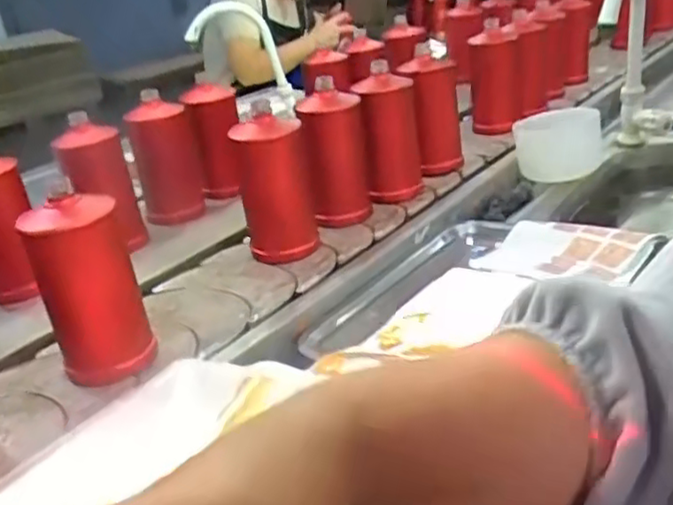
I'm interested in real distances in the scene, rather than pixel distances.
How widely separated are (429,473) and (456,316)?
54.9 cm

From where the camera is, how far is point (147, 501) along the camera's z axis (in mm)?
172

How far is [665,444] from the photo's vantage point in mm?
238

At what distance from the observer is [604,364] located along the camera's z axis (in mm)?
248

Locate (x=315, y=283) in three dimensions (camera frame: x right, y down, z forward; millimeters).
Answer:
(-24, 36, 769)

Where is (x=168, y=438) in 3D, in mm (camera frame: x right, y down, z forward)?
(-133, 147, 538)

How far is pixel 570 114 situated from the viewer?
0.98 m

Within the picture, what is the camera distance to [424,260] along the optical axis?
2.743 ft

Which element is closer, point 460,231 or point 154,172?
point 460,231

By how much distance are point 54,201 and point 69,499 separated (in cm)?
25.9

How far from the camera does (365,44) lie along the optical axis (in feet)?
4.23

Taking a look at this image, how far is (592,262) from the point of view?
2.447ft

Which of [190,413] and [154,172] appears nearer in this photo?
[190,413]

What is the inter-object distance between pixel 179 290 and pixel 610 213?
27.97 inches

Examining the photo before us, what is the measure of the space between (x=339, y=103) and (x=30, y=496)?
59.6 centimetres

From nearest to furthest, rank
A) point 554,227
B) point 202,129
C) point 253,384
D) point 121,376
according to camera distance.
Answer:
point 253,384 < point 121,376 < point 554,227 < point 202,129

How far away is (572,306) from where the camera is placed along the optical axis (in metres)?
0.27

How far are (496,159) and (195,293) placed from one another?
550mm

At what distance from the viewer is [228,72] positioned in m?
2.16

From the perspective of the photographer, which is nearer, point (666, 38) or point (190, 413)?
point (190, 413)

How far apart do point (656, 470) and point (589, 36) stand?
174.5cm

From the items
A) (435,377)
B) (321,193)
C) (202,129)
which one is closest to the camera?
(435,377)

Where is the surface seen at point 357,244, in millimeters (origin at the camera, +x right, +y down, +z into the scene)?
(26, -9, 852)
